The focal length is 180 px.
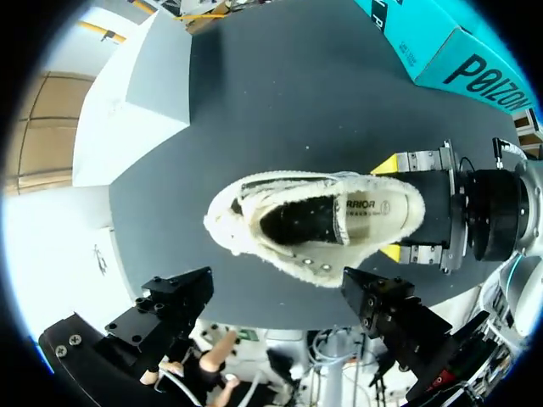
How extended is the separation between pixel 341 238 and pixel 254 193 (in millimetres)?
93

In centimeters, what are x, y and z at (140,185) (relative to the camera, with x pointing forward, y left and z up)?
(31.3, 30.2, 5.1)

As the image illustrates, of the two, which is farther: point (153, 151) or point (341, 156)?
point (153, 151)

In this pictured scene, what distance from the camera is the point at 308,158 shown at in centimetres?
22.5

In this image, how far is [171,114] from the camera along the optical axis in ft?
0.71

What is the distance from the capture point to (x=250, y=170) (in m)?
0.25

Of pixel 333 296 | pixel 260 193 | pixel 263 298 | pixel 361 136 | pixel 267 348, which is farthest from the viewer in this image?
pixel 267 348

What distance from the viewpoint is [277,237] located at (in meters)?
0.18

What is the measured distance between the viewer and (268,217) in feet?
0.57

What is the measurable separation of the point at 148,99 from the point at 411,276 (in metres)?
0.46

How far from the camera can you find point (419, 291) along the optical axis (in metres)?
0.20

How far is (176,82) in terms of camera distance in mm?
222

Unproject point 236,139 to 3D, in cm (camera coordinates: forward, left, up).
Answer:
(24.6, 5.9, 10.1)

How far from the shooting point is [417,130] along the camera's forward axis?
178 millimetres

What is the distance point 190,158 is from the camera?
0.27 m

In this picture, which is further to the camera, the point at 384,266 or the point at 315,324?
the point at 315,324

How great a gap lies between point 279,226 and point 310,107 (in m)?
0.17

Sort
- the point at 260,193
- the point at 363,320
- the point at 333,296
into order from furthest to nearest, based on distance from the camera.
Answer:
the point at 333,296
the point at 260,193
the point at 363,320

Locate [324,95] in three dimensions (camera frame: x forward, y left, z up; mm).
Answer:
(208, -67, 157)

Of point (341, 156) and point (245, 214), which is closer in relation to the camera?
point (245, 214)

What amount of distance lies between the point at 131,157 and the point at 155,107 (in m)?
0.17

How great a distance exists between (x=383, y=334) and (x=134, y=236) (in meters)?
0.49

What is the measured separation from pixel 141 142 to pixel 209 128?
0.456 feet
